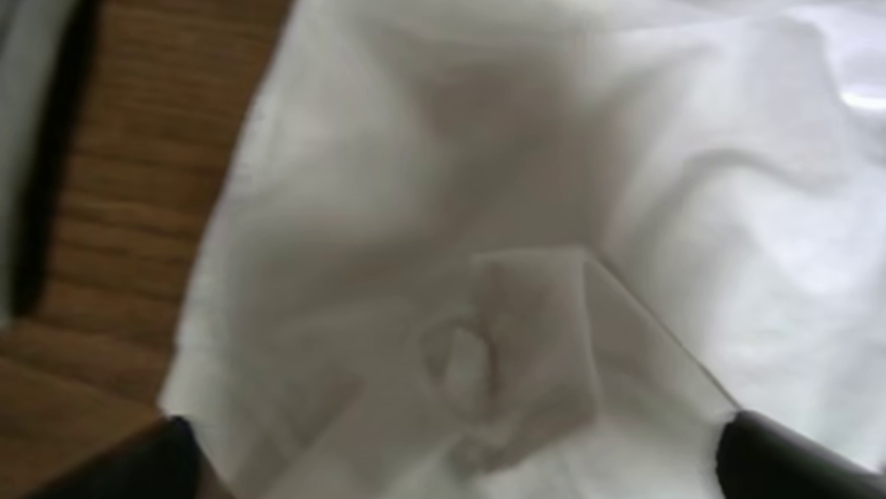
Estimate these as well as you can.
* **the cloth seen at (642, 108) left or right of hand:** Right
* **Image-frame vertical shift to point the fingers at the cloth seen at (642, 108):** Up
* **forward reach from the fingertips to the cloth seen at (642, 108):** 14 centimeters
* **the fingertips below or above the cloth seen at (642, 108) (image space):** Below
